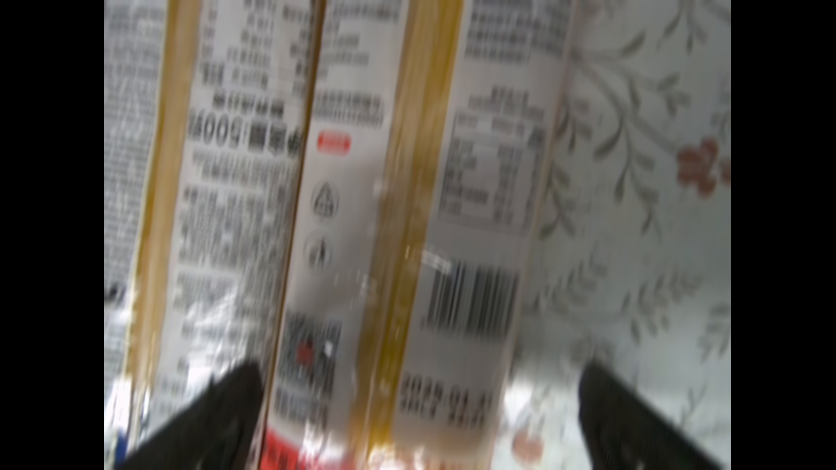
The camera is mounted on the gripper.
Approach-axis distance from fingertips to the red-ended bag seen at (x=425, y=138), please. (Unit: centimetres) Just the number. 3.3
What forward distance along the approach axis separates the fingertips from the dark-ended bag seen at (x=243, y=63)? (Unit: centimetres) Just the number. 5.1
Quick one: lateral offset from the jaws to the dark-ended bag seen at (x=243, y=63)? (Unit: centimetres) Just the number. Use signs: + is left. 5.5
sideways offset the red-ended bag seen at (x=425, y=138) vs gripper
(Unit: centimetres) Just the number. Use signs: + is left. -0.3
